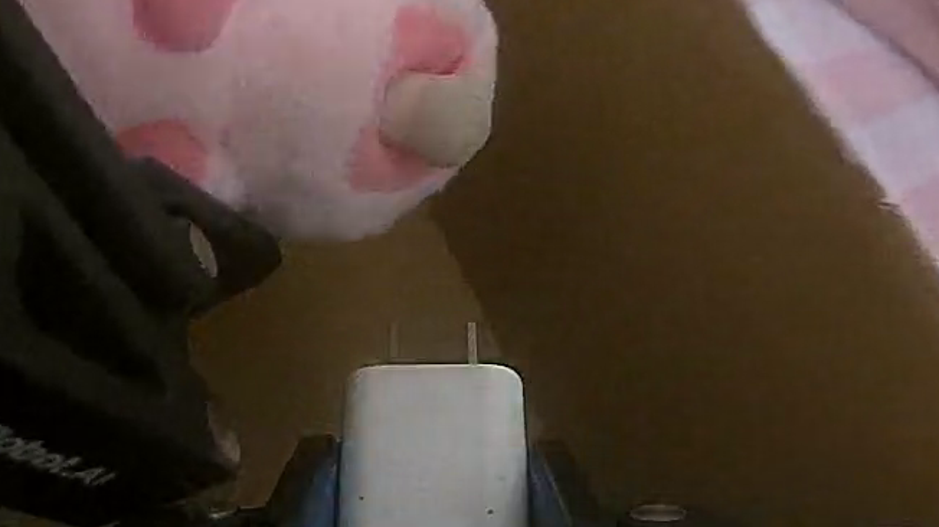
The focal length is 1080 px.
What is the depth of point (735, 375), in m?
0.174
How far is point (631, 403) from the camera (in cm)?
20.1
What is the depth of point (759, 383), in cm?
16.9
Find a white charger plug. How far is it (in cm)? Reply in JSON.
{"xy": [435, 488], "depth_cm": 12.5}
